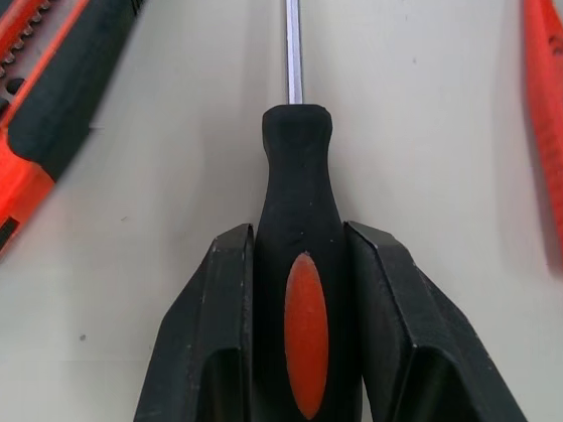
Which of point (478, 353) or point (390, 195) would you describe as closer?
point (478, 353)

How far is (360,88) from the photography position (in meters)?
0.119

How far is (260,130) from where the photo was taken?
0.110 meters

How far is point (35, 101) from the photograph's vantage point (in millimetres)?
91

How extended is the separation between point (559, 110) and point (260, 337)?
10.7cm

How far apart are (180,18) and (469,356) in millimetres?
114

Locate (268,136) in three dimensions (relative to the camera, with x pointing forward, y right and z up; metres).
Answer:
(0.095, -0.003, 0.018)

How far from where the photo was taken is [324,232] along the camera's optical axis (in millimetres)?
84

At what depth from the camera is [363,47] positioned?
123mm

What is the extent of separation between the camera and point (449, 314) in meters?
0.067

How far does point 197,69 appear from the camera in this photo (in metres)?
0.113

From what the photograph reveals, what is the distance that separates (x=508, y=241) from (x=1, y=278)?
128 millimetres

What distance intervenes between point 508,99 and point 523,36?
0.087 feet

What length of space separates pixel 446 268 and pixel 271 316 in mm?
53

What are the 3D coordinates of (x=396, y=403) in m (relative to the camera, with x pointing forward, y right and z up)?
(0.064, 0.018, -0.031)

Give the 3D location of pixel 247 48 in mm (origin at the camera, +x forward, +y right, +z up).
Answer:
(117, -10, 48)

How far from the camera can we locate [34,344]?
8.7cm

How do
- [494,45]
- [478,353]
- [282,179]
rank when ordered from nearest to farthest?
[478,353] → [282,179] → [494,45]

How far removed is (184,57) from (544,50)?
0.109 meters

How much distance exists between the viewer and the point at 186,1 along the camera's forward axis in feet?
0.393

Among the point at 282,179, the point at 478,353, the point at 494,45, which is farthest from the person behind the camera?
the point at 494,45

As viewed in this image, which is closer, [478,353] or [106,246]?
[478,353]
